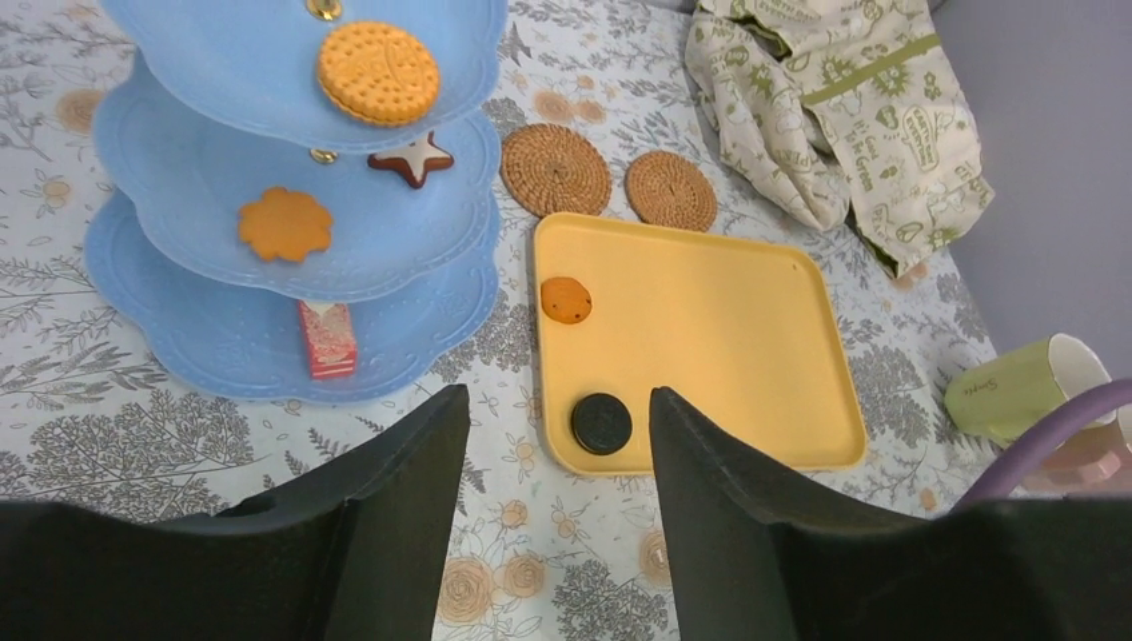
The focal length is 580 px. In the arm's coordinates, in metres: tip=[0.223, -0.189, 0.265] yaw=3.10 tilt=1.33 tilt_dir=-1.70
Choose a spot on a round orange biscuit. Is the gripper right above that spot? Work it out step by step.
Round orange biscuit: at (379, 72)
Going straight down, the gripper lands at: (422, 518)
Offset right in the picture ≈ -0.063 m
Offset up in the picture ≈ 0.145 m
Picture right, in the arm's axes = (cos(yaw), sin(yaw)) = (cos(3.10), sin(3.10)) = (-0.999, 0.042)
Picture up, in the arm's axes = (-sin(yaw), cos(yaw)) = (-0.042, -0.999)
Move = offset right × picture right + offset up × picture up = -0.063 × (-0.999, 0.042) + 0.145 × (-0.042, -0.999) = (0.057, -0.148) m
New position = tip + move = (0.223, -0.189) + (0.057, -0.148) = (0.280, -0.337) m
Distance to move = √(0.057² + (-0.148)²) = 0.159 m
Lined up (within 0.02 m)? 0.159 ≥ 0.02, so no
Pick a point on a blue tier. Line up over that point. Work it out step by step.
Blue tier: at (190, 167)
Going straight down, the gripper lands at: (422, 518)
Offset right in the picture ≈ -0.150 m
Offset up in the picture ≈ 0.153 m
Picture right, in the arm's axes = (cos(yaw), sin(yaw)) = (cos(3.10), sin(3.10)) = (-0.999, 0.042)
Picture up, in the arm's axes = (-sin(yaw), cos(yaw)) = (-0.042, -0.999)
Move = offset right × picture right + offset up × picture up = -0.150 × (-0.999, 0.042) + 0.153 × (-0.042, -0.999) = (0.143, -0.159) m
New position = tip + move = (0.223, -0.189) + (0.143, -0.159) = (0.366, -0.348) m
Distance to move = √(0.143² + (-0.159)²) = 0.214 m
Lined up already (within 0.02 m)? 0.214 ≥ 0.02, so no
